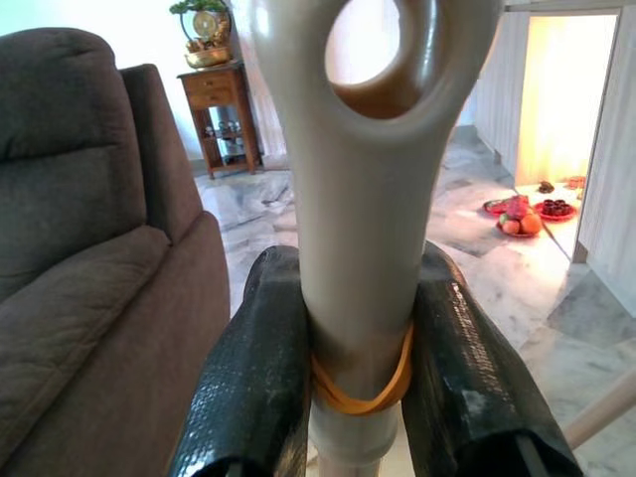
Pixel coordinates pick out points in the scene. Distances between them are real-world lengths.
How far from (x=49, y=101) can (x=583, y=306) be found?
1.450 metres

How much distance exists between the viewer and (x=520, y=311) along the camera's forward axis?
1.216m

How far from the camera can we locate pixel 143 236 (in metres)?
0.836

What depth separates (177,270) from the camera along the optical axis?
2.863ft

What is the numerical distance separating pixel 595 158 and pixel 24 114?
4.810 feet

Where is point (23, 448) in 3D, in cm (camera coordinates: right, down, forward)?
(-35.3, 24.9, 47.5)

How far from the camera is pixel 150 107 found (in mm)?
895

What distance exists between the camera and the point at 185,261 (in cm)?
90.6

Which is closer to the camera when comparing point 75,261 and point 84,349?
point 84,349

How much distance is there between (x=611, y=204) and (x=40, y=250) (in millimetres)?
1432

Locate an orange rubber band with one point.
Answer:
(362, 405)

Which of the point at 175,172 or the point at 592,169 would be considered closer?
the point at 175,172

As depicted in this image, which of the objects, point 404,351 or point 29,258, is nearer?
point 404,351

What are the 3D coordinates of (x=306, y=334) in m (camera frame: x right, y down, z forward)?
(-0.003, 0.016, 0.066)

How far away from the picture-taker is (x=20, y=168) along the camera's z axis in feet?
2.668

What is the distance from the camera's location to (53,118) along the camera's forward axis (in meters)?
0.793

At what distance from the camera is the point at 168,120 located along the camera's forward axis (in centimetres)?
93.7

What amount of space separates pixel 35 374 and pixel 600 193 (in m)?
1.401
